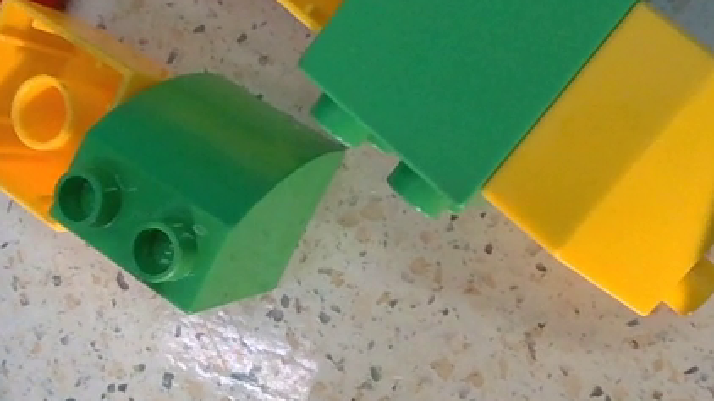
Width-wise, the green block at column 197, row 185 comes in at 4.0 cm.
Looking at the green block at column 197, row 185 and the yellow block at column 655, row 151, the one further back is the green block.
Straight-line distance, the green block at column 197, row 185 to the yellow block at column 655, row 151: 6.8 cm.
